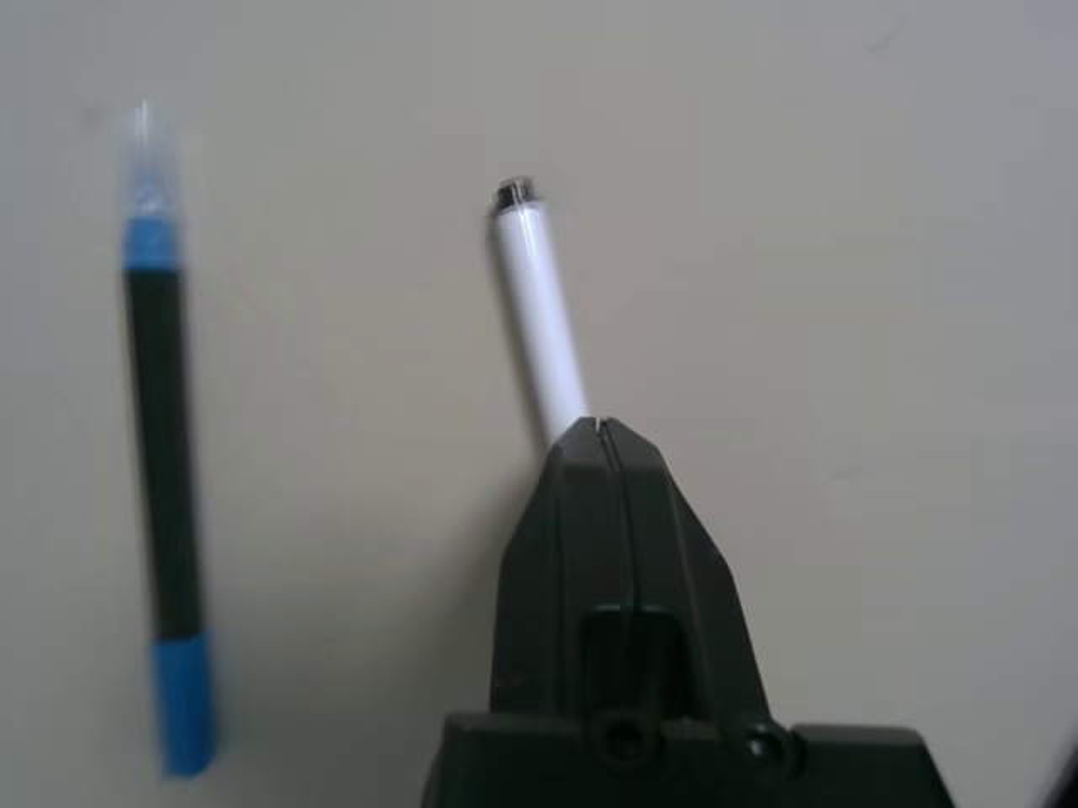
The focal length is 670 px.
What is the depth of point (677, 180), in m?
0.14
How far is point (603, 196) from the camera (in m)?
0.15
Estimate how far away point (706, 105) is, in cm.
14.1
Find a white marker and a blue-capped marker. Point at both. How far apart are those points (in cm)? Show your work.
White marker: pixel (548, 303), depth: about 14.4 cm
Blue-capped marker: pixel (162, 438), depth: about 16.7 cm
Offset across the image: about 10.1 cm
Depth offset = 16.7 - 14.4 = 2.3 cm
Total distance = sqrt(offset across the image^2 + depth offset^2) = sqrt(10.1^2 + 2.3^2) = 10.4 cm
